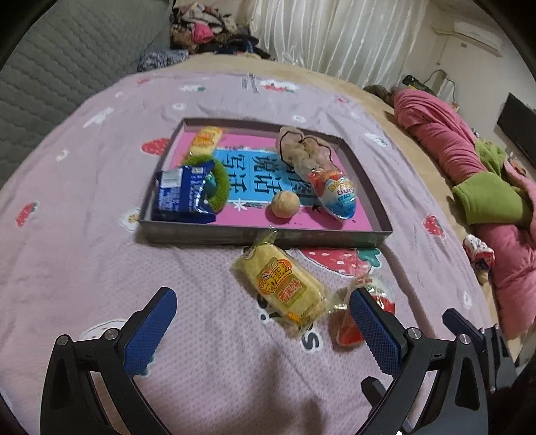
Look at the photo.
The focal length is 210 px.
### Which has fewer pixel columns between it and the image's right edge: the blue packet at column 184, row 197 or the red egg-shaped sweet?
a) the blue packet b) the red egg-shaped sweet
b)

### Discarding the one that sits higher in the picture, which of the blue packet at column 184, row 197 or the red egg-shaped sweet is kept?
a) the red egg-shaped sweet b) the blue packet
a)

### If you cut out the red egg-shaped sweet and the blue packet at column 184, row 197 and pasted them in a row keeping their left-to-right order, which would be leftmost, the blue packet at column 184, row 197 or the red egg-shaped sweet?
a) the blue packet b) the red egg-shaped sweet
a)

